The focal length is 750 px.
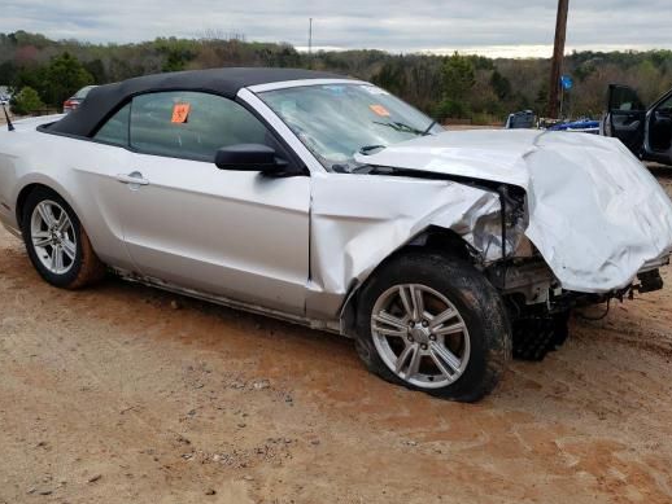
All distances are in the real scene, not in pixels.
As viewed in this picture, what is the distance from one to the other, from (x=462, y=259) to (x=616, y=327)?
1.75 meters

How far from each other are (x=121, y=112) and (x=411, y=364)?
2.66m

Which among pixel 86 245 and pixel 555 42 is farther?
pixel 555 42

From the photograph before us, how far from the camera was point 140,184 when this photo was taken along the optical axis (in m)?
4.63

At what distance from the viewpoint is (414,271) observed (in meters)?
3.68

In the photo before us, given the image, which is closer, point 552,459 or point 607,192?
point 552,459

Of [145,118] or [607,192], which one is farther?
[145,118]

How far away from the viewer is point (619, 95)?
13.1 m

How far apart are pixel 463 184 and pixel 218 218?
4.77ft

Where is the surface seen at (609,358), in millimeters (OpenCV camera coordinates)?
(1602, 624, 4404)

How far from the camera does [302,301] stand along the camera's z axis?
4.08 m

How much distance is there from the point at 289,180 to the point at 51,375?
170 centimetres

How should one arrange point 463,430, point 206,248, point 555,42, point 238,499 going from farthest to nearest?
1. point 555,42
2. point 206,248
3. point 463,430
4. point 238,499

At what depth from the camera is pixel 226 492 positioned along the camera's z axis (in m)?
3.01

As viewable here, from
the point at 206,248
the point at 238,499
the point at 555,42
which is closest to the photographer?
the point at 238,499

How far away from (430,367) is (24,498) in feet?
6.60

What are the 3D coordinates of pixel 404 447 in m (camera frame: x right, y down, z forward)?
(0.31, 0.88, 3.36)

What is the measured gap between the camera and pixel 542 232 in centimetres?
355

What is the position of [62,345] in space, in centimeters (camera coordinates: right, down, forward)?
(-166, 57, 453)

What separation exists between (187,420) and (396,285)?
1219 millimetres

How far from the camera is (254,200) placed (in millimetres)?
4125

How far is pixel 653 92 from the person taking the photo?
1267 inches

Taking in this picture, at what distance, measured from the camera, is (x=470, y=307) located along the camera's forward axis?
3553 millimetres
